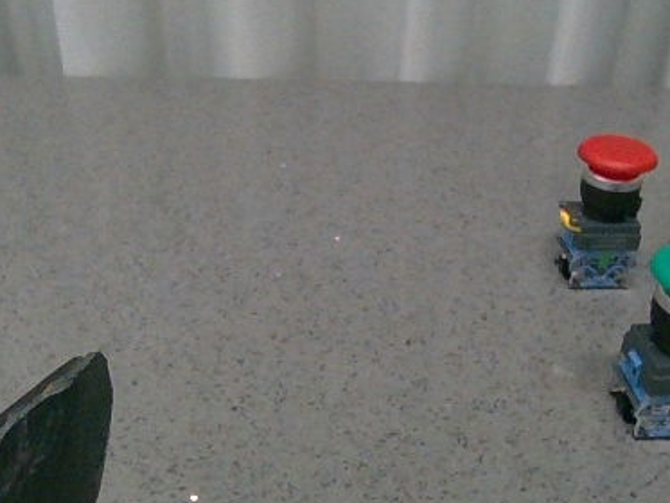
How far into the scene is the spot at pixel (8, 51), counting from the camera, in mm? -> 714mm
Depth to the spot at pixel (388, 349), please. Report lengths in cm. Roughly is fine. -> 35cm
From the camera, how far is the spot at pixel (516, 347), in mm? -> 351mm
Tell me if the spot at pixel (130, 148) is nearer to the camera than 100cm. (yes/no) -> Yes
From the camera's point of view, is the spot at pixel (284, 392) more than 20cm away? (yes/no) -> Yes
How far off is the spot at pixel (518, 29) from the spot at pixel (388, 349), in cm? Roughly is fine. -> 44cm
